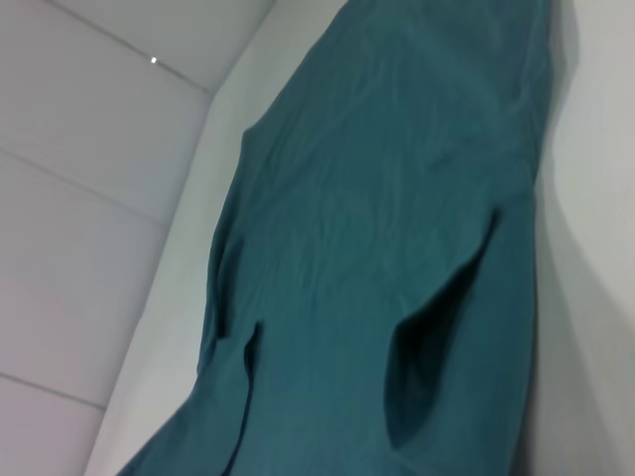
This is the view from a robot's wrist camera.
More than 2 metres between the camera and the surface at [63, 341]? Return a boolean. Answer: False
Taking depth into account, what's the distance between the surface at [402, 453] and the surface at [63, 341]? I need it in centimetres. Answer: 87.4 centimetres.
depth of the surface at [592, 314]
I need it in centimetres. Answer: 25.7 centimetres.
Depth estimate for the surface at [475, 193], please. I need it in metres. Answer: 0.336 metres.
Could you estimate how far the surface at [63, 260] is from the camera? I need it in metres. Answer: 1.080 metres.
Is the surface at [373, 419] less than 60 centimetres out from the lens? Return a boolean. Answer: True
